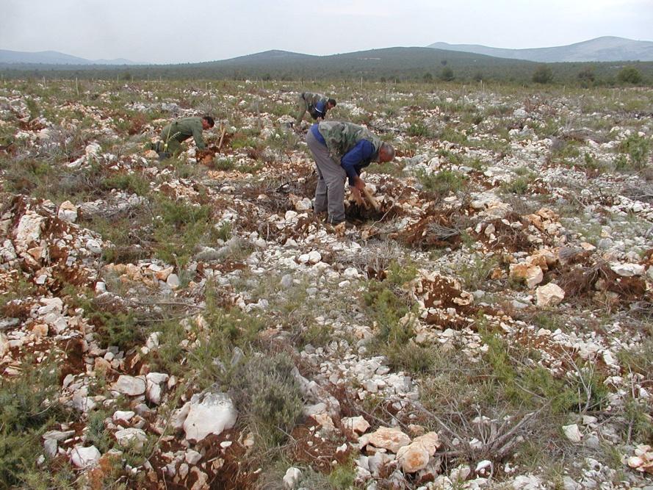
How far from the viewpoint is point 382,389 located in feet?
8.07

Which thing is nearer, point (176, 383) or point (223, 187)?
point (176, 383)

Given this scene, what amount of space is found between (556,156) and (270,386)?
6.98m

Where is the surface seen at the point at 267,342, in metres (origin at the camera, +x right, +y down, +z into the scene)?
(-0.39, 0.64, 2.74)

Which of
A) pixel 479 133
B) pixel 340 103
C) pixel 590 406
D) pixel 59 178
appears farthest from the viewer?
pixel 340 103

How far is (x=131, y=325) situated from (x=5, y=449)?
99 cm

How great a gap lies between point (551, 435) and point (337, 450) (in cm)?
105

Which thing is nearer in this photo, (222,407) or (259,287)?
(222,407)

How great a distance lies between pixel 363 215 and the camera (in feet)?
16.5

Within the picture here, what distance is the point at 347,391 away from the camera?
2441mm

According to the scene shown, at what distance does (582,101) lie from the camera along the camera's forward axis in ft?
41.6

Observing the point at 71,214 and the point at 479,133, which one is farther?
the point at 479,133

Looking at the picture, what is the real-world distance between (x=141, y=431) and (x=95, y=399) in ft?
1.36

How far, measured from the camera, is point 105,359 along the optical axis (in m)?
2.66

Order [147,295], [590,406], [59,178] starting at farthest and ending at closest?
[59,178]
[147,295]
[590,406]

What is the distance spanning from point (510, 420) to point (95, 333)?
2.56 m

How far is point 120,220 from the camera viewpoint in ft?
15.0

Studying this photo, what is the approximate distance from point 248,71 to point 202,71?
5876 millimetres

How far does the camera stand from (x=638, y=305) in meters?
3.08

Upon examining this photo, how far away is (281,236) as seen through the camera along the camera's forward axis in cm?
459

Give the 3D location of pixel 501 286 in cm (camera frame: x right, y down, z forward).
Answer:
(149, 35, 355)

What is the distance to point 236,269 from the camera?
3.84 meters

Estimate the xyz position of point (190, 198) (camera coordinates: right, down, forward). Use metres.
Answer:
(-1.69, -0.58, 5.17)
